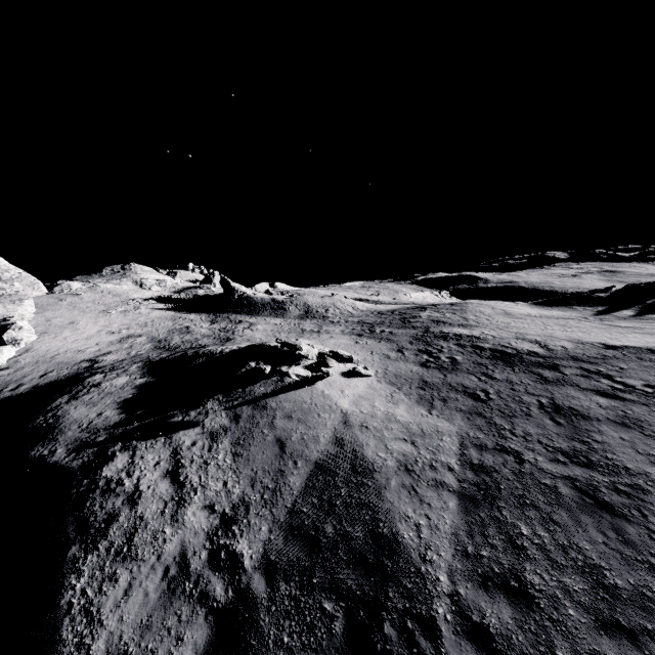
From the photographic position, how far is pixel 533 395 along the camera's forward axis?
12328 mm

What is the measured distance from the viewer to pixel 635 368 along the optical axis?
13.9 meters

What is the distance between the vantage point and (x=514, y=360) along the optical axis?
1608cm

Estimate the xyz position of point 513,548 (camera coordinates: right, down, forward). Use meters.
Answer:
(3.75, 4.46, 6.62)

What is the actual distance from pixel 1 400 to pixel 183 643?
2065 centimetres

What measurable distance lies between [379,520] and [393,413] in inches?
181

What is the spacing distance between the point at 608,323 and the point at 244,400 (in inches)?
1043

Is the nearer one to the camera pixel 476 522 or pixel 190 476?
pixel 476 522

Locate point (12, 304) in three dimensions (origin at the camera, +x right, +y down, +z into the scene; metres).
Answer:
(-35.28, -2.58, 36.72)

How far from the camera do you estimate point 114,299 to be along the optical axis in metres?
48.1

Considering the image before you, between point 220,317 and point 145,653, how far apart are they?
127ft

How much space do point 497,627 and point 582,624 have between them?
128 centimetres

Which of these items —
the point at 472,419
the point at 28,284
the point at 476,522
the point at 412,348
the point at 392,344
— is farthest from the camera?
the point at 28,284

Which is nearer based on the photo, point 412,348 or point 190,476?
point 190,476

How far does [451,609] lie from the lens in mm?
5770

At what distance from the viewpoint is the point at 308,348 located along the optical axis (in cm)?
1670

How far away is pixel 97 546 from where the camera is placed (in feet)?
24.1

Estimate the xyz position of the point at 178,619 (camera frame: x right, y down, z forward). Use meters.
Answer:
(-2.81, 5.51, 6.18)

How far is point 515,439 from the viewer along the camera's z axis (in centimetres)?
991

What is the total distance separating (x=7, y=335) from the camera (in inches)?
1105

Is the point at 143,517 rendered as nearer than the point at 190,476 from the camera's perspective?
Yes

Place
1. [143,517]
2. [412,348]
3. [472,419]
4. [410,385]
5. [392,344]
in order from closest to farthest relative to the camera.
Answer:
[143,517] < [472,419] < [410,385] < [412,348] < [392,344]

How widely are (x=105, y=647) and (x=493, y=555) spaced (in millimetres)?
7335
